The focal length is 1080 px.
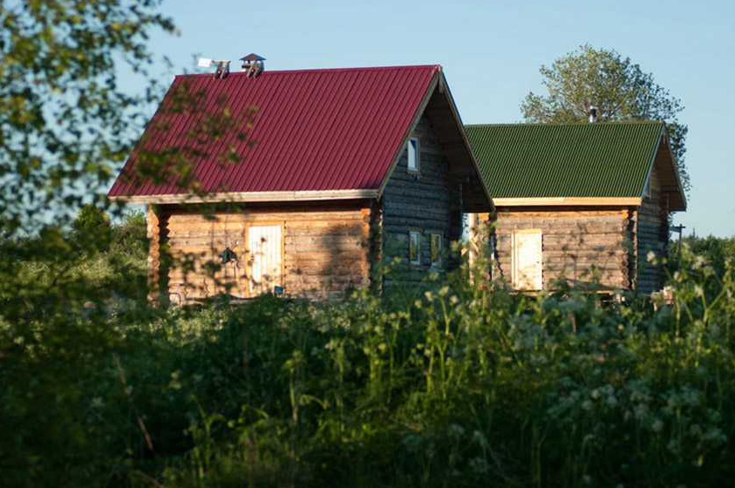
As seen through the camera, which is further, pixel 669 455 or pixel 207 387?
pixel 207 387

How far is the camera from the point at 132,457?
8890 mm

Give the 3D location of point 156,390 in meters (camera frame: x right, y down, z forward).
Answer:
(-1.81, 1.26, 9.33)

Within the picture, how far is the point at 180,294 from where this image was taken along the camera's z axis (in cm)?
2612

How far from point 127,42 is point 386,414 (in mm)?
3821

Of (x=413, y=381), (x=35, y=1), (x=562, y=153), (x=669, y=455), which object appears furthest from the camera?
(x=562, y=153)

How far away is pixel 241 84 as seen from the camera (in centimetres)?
2886

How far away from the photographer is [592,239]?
3439 centimetres

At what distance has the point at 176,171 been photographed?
7058 millimetres

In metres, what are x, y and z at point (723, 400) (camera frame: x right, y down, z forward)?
(2.86, 1.26, 8.69)

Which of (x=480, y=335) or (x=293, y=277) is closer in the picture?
(x=480, y=335)

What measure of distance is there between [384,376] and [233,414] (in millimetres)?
1368

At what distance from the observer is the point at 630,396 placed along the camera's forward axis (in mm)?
8349

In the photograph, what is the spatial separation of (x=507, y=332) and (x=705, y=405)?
6.40 feet

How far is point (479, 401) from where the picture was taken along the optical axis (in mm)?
8887

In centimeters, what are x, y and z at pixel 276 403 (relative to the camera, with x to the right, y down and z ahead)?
(-76, 134, 910)

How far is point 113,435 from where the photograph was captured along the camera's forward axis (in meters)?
8.41

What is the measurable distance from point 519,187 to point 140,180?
90.5 ft

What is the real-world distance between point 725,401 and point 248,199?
17.4 meters

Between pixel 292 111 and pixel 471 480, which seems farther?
pixel 292 111

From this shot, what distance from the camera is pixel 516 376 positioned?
8.93 meters

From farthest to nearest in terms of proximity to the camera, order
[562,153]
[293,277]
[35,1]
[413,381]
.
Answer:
[562,153] > [293,277] > [413,381] > [35,1]

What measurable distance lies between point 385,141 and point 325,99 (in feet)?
9.65
